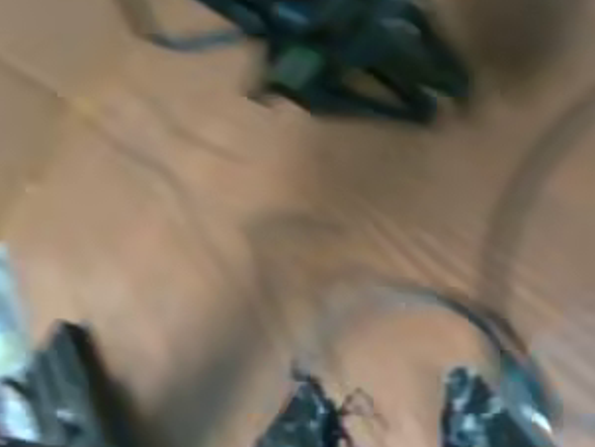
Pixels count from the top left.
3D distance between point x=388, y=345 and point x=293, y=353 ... 7.2 cm
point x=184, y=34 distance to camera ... 75.4 cm
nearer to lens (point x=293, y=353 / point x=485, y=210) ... point x=485, y=210
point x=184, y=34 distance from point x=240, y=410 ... 49.5 cm
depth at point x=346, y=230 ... 40.4 cm
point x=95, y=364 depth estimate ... 54.2 cm
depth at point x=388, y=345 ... 34.0 cm
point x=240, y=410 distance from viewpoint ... 40.0 cm
